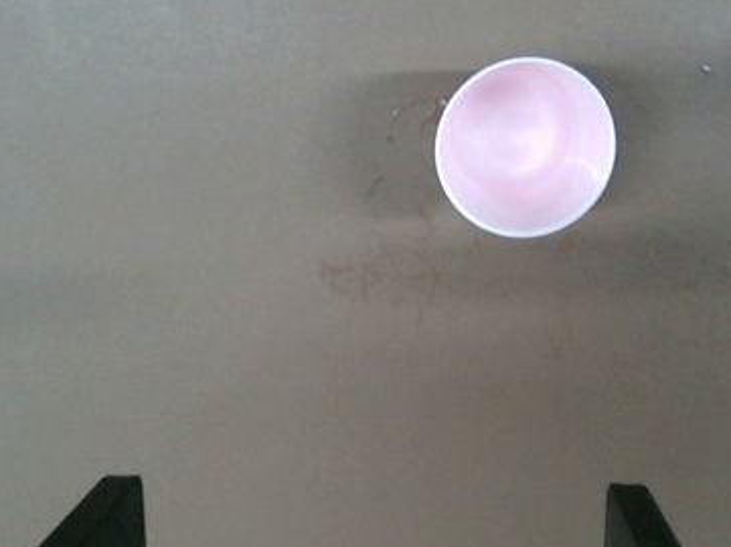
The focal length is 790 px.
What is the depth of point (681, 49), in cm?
40.6
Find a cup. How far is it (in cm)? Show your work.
Position in the image: (525, 146)
Edge pixels: (460, 213), (590, 83)
Span in pixels = sqrt((590 - 460)^2 + (213 - 83)^2) = 184 px
Actual span: about 8.3 cm
Depth = focal length * actual span / span in pixels = 790 * 8.3 / 184 = 35.6 cm
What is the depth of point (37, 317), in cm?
43.4
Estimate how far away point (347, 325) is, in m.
0.440
